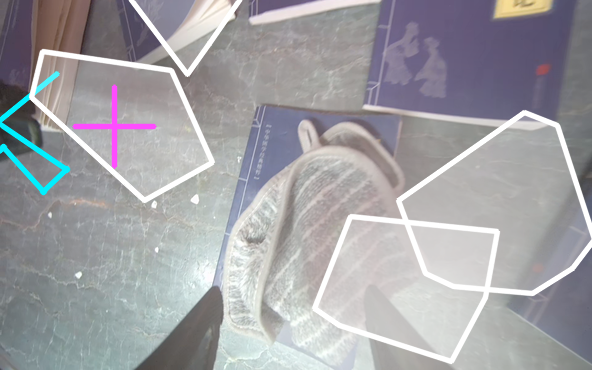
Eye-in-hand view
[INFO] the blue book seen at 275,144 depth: 19 centimetres
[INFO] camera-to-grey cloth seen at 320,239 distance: 14 centimetres
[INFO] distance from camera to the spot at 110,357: 21 centimetres
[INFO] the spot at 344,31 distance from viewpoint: 20 centimetres
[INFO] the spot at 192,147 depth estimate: 22 centimetres
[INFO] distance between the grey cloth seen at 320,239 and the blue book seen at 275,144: 9 centimetres
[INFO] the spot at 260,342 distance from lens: 19 centimetres
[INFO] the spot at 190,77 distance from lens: 23 centimetres
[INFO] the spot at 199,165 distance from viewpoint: 22 centimetres
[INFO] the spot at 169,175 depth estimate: 22 centimetres
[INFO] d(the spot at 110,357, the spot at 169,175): 18 centimetres
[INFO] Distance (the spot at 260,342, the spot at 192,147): 19 centimetres
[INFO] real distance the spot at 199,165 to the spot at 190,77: 9 centimetres
